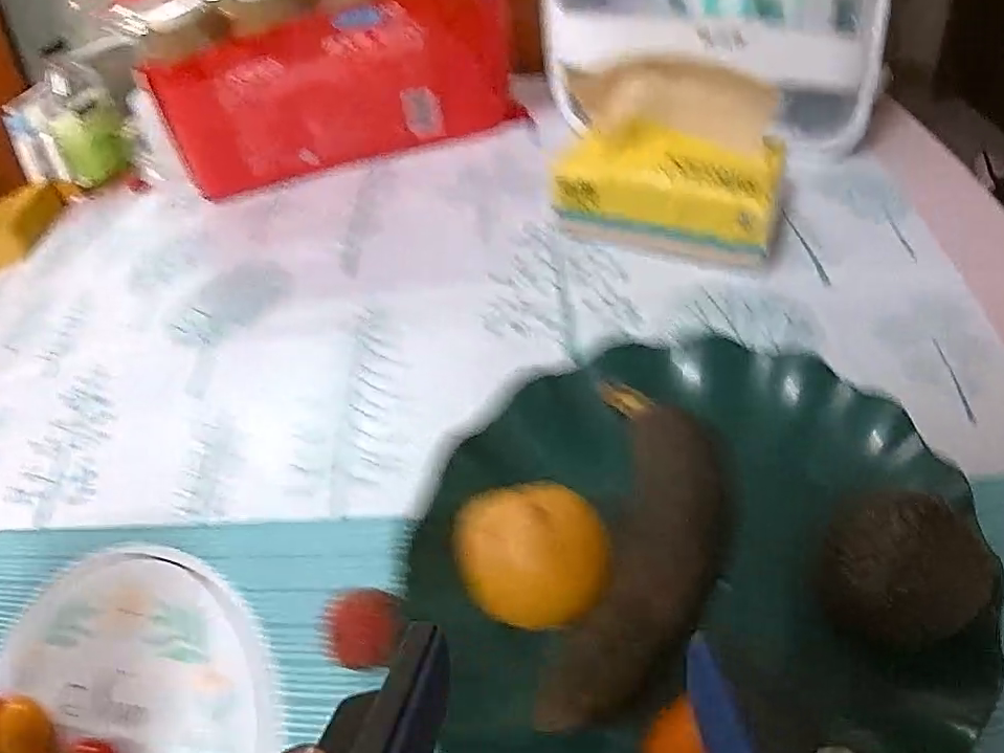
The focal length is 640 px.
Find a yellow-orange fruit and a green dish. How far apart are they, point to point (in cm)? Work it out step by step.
Yellow-orange fruit: pixel (532, 554), depth ≈ 20.7 cm
Green dish: pixel (933, 727), depth ≈ 19.3 cm
Difference across the image ≈ 15.9 cm
Depth difference = 20.7 - 19.3 = 1.4 cm
Straight-line distance = √(difference across the image² + depth difference²) = √(15.9² + 1.4²) = 16.0 cm
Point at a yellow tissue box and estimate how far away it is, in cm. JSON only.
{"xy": [671, 182], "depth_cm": 33.4}
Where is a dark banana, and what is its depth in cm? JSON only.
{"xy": [640, 570], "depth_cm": 21.8}
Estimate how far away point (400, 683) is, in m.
0.092
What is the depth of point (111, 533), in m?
0.278
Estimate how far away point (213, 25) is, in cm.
32.8
